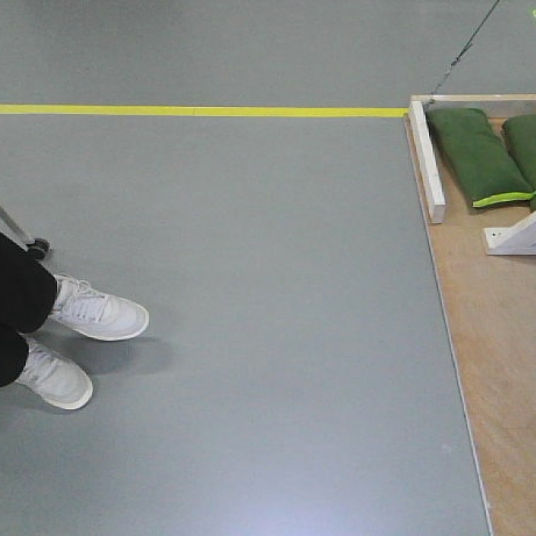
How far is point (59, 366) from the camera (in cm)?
138.1
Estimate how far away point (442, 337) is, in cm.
149.7
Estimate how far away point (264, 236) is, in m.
1.732
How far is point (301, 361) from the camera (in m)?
1.448
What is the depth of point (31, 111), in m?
2.164
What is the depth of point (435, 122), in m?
1.944
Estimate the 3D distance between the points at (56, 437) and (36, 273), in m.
0.392
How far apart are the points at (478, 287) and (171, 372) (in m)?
0.847
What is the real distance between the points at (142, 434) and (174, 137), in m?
1.085
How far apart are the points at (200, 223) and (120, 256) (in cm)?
25.4
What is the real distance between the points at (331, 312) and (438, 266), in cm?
33.8
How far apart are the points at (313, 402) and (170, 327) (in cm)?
43.4
